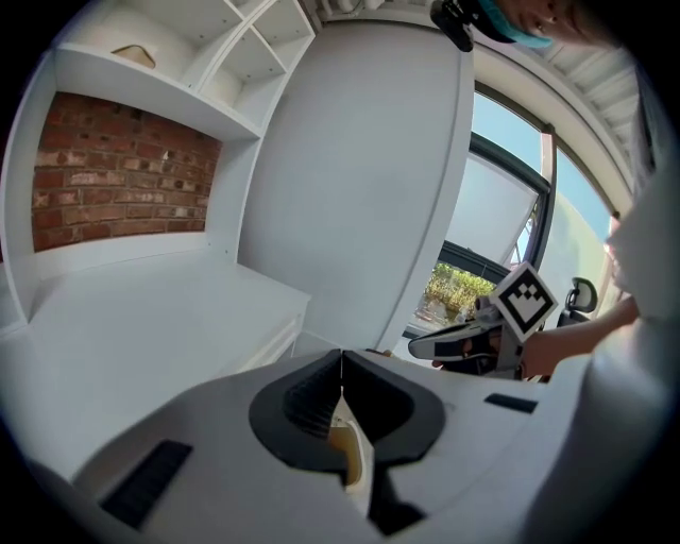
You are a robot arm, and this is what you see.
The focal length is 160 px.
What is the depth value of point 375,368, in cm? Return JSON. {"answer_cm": 7.9}
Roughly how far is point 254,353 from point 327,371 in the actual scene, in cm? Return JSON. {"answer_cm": 29.1}
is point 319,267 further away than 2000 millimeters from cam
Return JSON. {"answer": false}
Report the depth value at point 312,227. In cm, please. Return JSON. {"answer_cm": 85.9}
